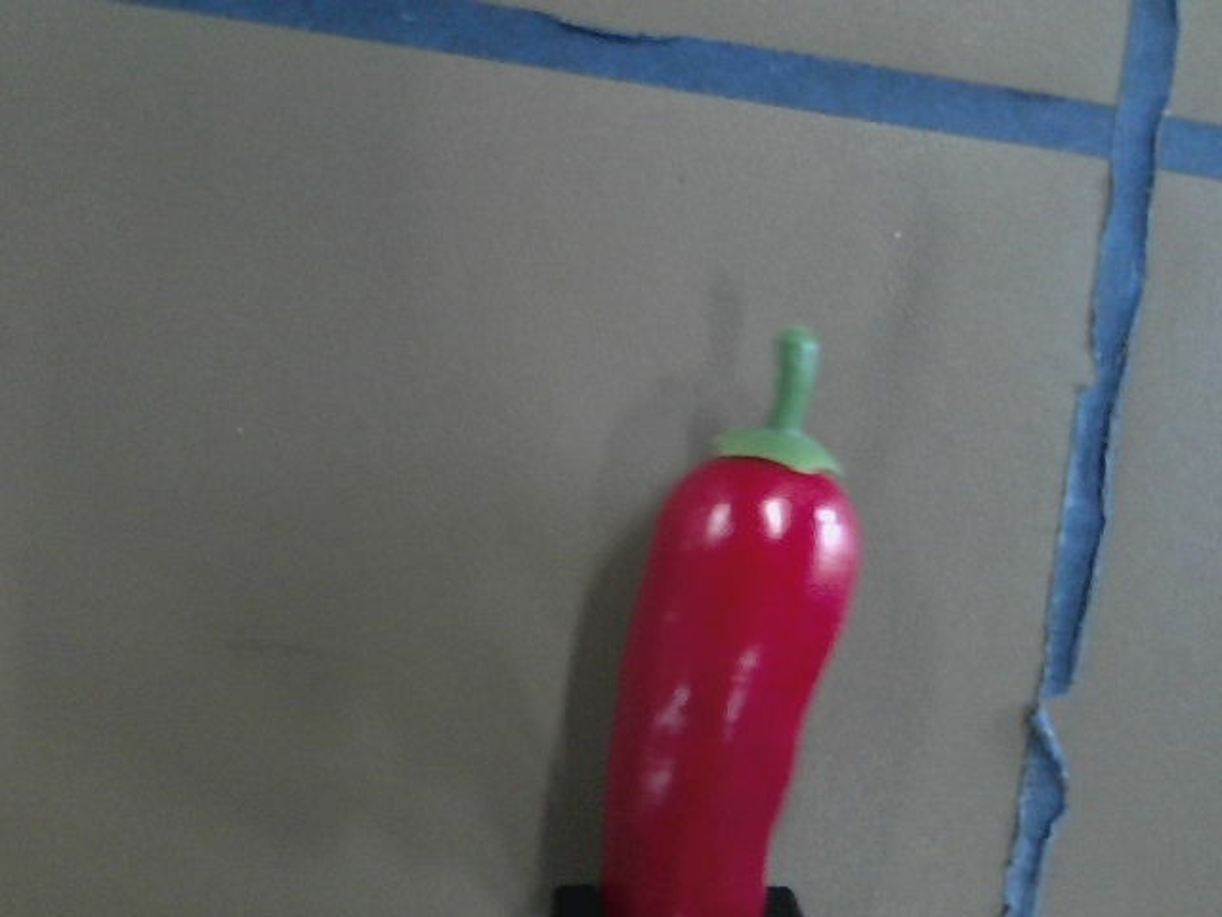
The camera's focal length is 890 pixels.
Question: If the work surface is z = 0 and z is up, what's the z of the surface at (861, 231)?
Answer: 0.0 cm

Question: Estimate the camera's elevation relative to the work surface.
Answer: 16.0 cm

